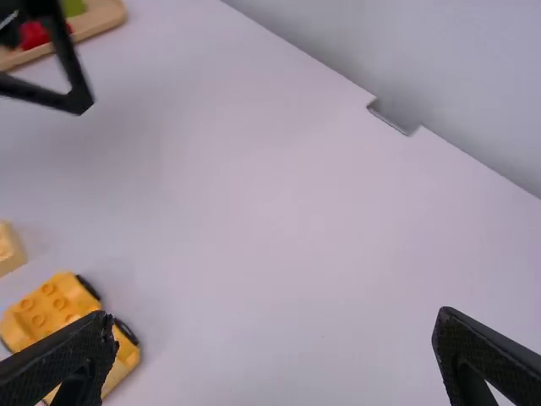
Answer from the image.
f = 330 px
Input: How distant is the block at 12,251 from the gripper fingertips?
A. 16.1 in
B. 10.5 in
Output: B. 10.5 in
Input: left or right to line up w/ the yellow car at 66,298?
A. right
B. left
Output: B. left
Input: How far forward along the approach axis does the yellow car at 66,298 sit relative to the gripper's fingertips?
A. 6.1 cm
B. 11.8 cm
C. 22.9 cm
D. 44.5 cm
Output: B. 11.8 cm
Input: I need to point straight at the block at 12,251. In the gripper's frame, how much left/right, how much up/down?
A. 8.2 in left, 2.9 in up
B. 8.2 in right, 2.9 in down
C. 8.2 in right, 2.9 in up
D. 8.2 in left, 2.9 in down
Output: D. 8.2 in left, 2.9 in down
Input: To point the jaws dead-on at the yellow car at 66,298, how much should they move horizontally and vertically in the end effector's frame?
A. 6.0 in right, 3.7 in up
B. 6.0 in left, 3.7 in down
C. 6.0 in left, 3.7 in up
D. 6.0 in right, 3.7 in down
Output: B. 6.0 in left, 3.7 in down
